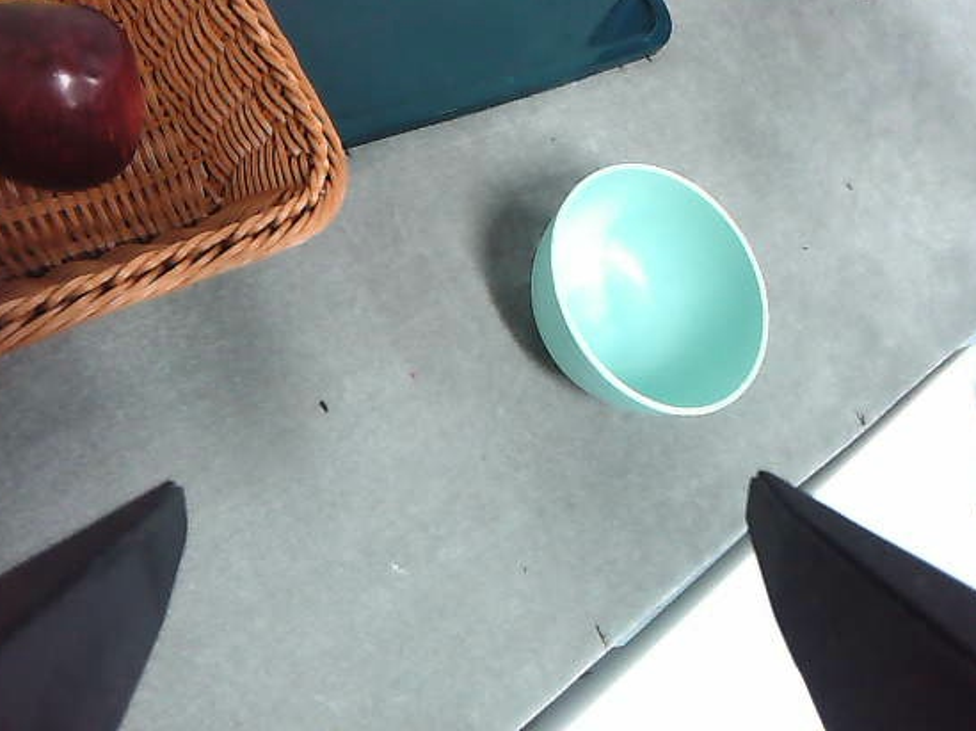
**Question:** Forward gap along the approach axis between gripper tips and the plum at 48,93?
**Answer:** 16.3 cm.

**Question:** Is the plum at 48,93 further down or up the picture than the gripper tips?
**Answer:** Up.

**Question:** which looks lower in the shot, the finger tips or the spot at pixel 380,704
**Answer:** The spot at pixel 380,704.

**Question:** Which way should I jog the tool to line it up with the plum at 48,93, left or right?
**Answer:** Left.

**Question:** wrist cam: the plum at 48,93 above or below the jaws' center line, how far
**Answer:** Up: 4.3 cm.

